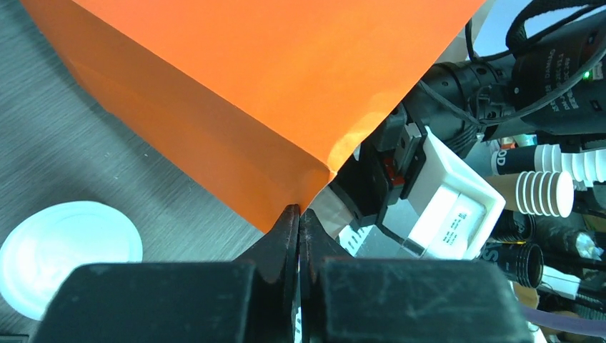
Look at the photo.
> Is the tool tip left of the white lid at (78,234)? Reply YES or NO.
NO
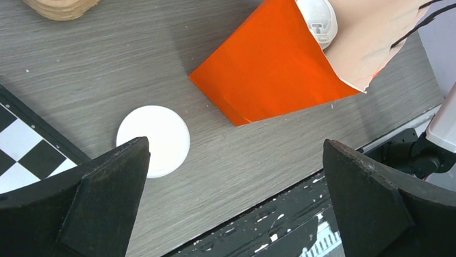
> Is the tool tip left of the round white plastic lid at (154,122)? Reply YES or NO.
NO
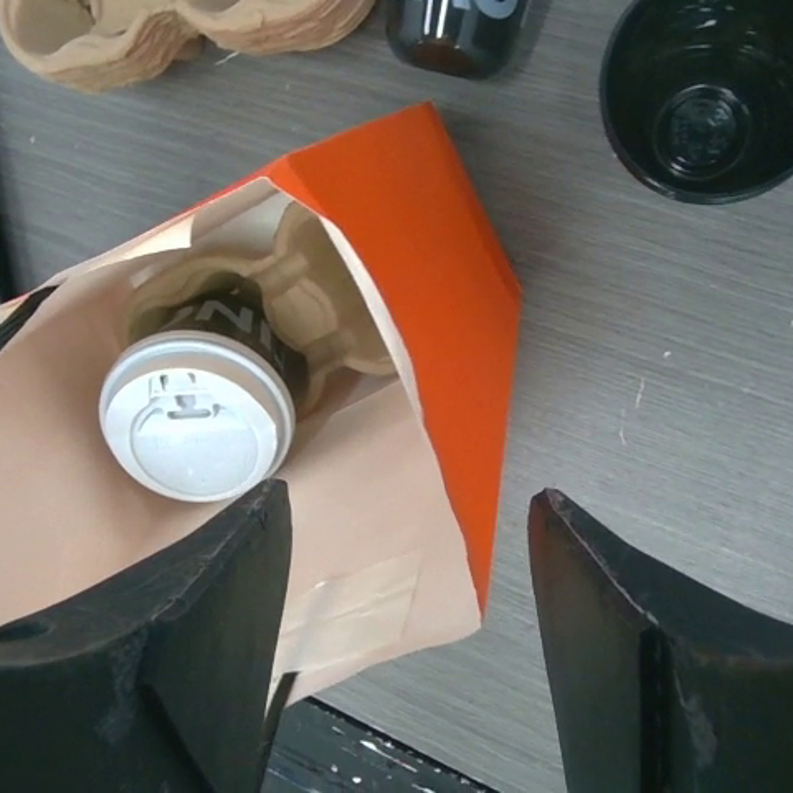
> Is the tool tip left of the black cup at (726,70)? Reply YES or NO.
YES
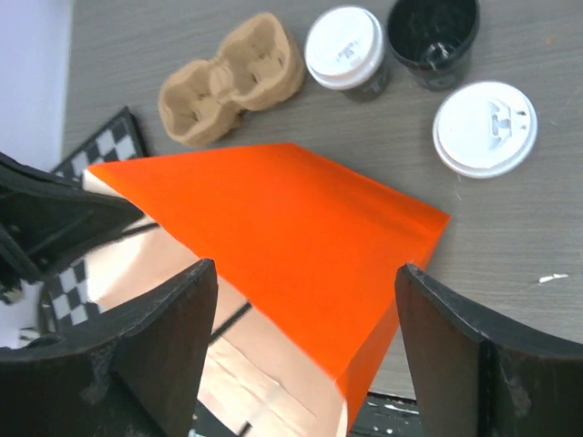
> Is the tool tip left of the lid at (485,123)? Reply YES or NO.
YES
